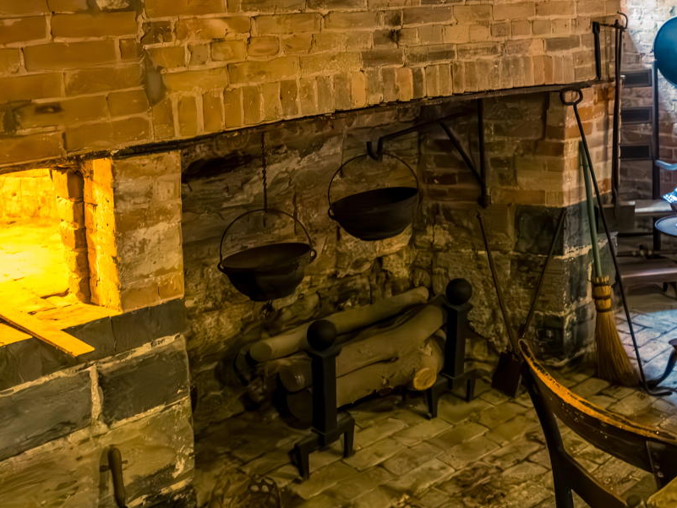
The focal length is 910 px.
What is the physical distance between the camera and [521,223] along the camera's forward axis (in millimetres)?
4566

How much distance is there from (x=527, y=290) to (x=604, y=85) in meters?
1.12

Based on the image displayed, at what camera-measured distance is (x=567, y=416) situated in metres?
2.31

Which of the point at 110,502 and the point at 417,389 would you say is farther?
the point at 417,389

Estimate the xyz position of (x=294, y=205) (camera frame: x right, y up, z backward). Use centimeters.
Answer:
(-21, 23, -441)

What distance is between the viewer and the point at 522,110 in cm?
442

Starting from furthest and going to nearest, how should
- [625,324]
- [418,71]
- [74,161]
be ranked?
[625,324], [418,71], [74,161]

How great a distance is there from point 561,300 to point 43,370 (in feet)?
8.89

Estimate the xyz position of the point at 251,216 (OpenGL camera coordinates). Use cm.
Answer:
(-40, 17, -426)

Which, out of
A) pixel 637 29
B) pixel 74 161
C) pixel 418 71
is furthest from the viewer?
pixel 637 29

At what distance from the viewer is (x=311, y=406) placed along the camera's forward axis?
4193mm

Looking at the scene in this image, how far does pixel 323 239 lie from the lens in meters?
4.60

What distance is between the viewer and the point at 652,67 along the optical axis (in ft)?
21.0

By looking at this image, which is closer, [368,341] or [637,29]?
[368,341]

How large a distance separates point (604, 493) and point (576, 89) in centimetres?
239

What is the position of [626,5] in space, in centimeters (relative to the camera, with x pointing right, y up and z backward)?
(214, 185, -658)

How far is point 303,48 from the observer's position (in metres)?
3.14

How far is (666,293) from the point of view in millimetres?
5884

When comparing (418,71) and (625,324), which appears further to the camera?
(625,324)

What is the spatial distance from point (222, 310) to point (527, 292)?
1.58m

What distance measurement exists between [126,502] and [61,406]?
461mm

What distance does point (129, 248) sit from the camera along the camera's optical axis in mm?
2923

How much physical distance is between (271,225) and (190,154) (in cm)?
66
